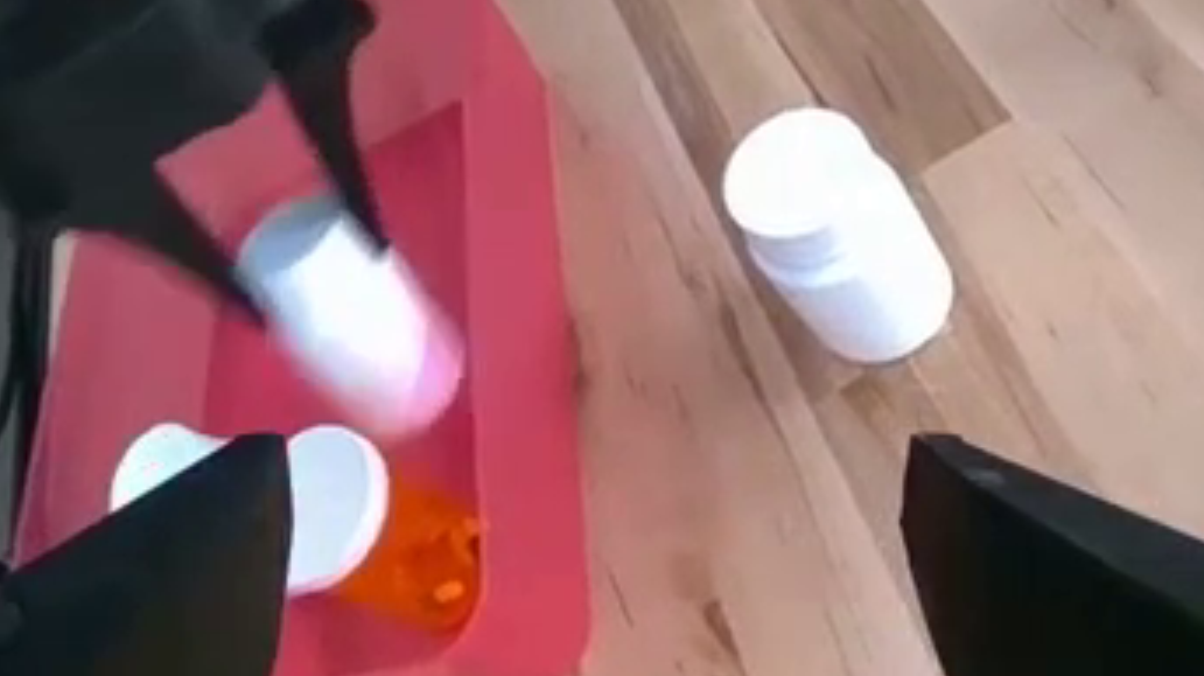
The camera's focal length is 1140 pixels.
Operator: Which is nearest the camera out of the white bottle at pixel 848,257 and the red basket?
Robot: the white bottle
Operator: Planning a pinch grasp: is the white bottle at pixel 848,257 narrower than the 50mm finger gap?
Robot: yes
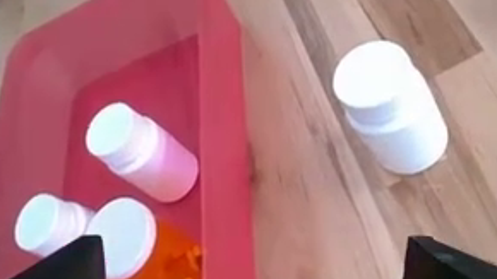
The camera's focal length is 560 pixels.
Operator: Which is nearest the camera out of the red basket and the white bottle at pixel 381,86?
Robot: the white bottle
